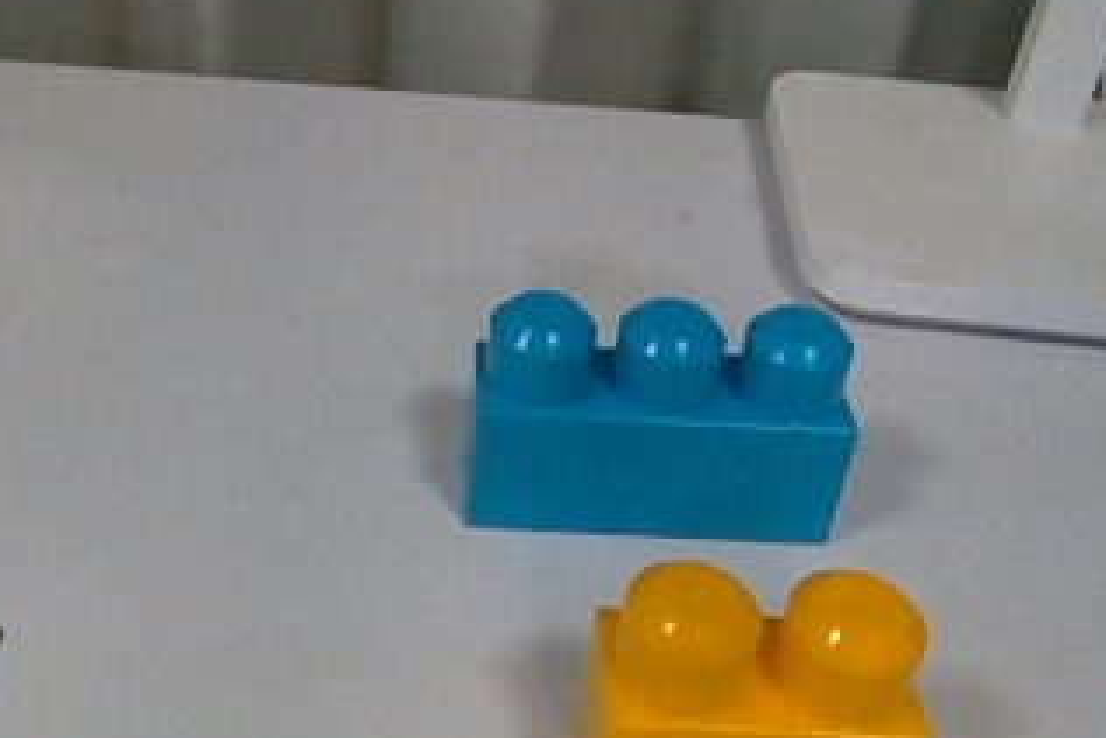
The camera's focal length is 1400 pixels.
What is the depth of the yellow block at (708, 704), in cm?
27.6
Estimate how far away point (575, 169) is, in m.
0.566
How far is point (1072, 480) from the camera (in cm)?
41.1
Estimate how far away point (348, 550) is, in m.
0.370
